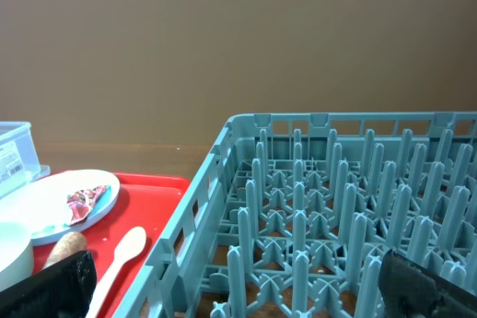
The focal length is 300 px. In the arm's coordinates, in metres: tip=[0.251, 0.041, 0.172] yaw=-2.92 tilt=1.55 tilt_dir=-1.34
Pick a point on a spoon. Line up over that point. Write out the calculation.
Spoon: pixel (131, 246)
Where the gripper would land: below the image
Error right in the image ≈ -0.144 m
Error up in the image ≈ 0.212 m
Image right, in the arm's axes = (cos(yaw), sin(yaw)) = (cos(-2.92), sin(-2.92)) = (-0.976, -0.220)
Image up, in the arm's axes = (-sin(yaw), cos(yaw)) = (0.220, -0.976)
Move = error right × image right + error up × image up = -0.144 × (-0.976, -0.220) + 0.212 × (0.220, -0.976) = (0.187, -0.175) m
Goal = tip + move = (0.251, 0.041) + (0.187, -0.175) = (0.438, -0.134) m
Distance to move = √(0.187² + (-0.175)²) = 0.256 m
Lined up before moving (within 0.02 m)? 0.256 ≥ 0.02, so no
